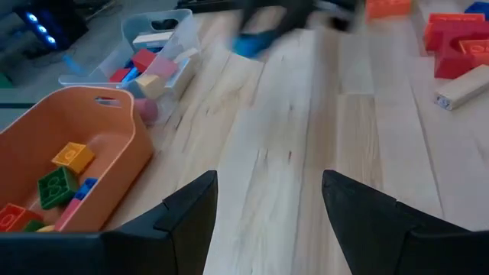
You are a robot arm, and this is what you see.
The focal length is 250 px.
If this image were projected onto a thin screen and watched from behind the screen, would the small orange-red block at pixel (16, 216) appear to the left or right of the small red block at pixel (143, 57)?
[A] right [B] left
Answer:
[A] right
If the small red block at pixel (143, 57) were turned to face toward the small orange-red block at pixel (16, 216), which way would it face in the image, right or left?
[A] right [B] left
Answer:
[B] left
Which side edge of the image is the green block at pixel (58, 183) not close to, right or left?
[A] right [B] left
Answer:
[A] right
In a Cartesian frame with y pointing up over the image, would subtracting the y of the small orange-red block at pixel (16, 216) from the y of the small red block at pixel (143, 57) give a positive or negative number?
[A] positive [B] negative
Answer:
[A] positive
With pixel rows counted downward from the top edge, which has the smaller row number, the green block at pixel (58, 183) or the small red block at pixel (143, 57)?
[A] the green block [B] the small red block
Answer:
[B] the small red block
